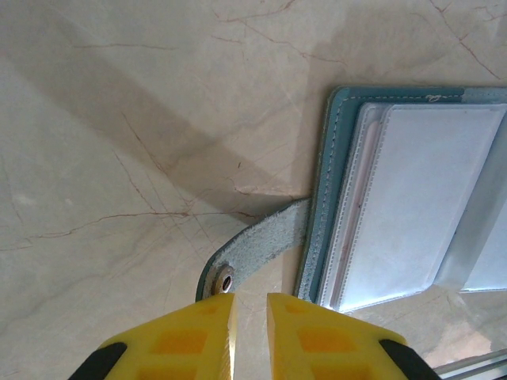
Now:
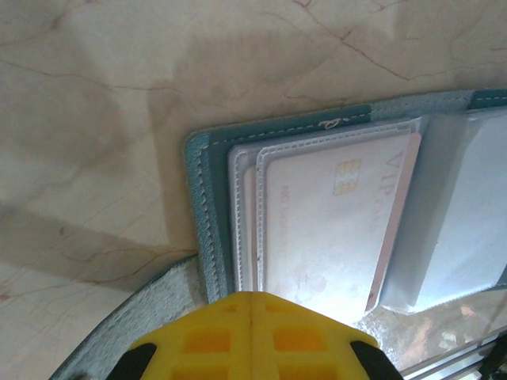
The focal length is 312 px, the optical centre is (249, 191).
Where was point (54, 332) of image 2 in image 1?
[204, 255]
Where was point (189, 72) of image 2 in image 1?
[356, 51]
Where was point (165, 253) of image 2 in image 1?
[298, 198]
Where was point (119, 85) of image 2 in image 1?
[311, 54]
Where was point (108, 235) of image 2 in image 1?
[267, 174]
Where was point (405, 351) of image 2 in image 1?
[448, 342]
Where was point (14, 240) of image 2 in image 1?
[208, 166]
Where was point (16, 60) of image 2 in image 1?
[257, 27]
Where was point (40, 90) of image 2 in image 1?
[264, 51]
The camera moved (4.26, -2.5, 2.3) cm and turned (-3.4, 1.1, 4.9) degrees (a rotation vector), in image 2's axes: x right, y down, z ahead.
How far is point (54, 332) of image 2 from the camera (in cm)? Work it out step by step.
In image 1: (204, 255)
Lens distortion: small
Corrected for the turn = (204, 255) rotated by (3.4, -1.1, -4.9) degrees = (203, 240)
Disparity in x = 203 - 54 = 149 px
Pixels from centre = 203 - 249 = -46 px
Depth = (focal length · move right - pixels from centre · move ahead) / disparity = (312 · 4.26 - (-46) · 2.3) / 149 = (1329.12 - (-105.8)) / 149 = 1434.92 / 149 = 9.6 cm
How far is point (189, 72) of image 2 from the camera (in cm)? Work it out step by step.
In image 1: (356, 51)
Lens distortion: small
Corrected for the turn = (356, 51) rotated by (3.4, -1.1, -4.9) degrees = (339, 20)
Disparity in x = 339 - 189 = 150 px
Pixels from centre = 339 - 249 = 90 px
Depth = (focal length · move right - pixels from centre · move ahead) / disparity = (312 · 4.26 - 90 · 2.3) / 150 = (1329.12 - 207) / 150 = 1122.12 / 150 = 7.5 cm
